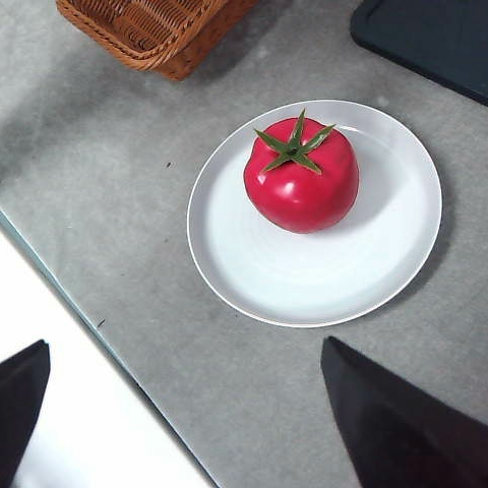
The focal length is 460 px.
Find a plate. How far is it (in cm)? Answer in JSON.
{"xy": [321, 279], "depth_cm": 33.6}
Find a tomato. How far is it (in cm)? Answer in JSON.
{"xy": [301, 173], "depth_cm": 30.1}
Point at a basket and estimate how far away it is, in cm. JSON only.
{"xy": [135, 22], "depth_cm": 51.0}
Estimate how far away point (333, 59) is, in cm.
40.1
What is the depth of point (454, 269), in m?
0.31
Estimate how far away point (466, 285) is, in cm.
30.1
